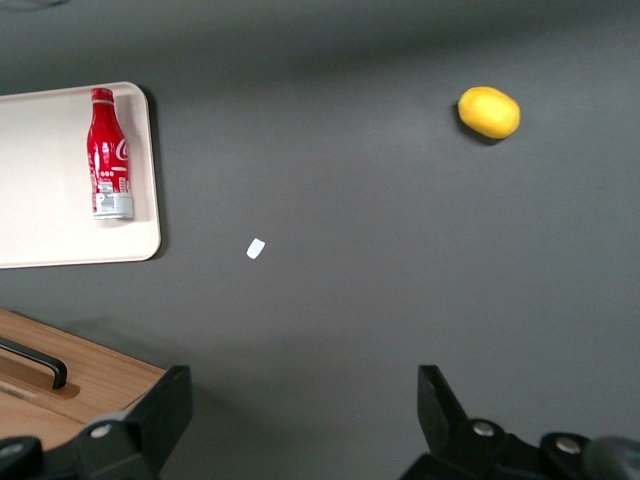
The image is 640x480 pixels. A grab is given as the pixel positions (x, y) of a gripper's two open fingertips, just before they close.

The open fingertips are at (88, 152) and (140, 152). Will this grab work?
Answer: Yes

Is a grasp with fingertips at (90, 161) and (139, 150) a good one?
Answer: Yes

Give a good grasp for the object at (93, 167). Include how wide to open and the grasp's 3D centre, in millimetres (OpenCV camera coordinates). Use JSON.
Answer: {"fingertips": [[90, 181], [144, 172]], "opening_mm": 88, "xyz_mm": [-307, -95, 567]}

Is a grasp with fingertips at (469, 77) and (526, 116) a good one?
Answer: No

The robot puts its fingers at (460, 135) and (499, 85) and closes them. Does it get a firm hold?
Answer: Yes

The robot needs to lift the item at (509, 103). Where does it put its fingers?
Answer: [[457, 96], [515, 133]]

